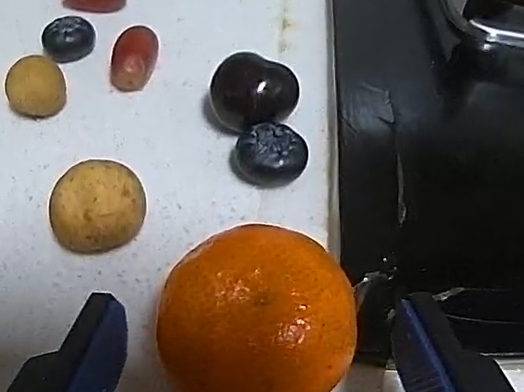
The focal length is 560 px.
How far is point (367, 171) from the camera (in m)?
0.177
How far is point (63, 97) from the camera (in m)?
0.194
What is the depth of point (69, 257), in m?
0.157
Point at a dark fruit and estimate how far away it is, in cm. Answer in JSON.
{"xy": [253, 89], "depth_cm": 18.4}
